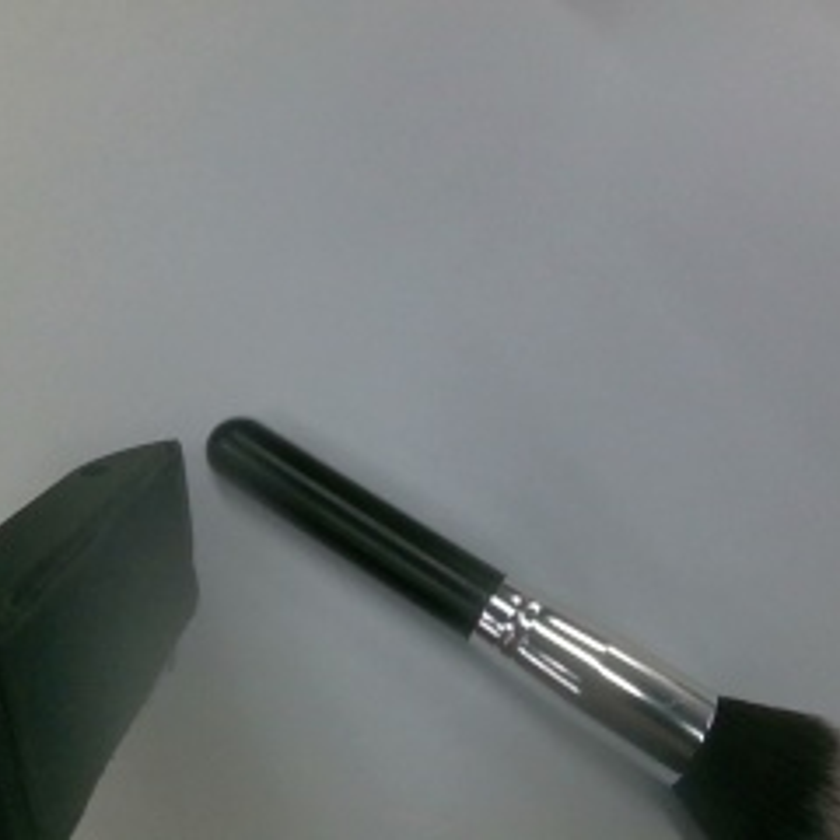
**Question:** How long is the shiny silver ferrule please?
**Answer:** 5.1cm.

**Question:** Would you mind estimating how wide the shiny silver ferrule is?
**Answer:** 1.6cm.

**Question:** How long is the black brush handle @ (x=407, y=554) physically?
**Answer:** 7.6cm.

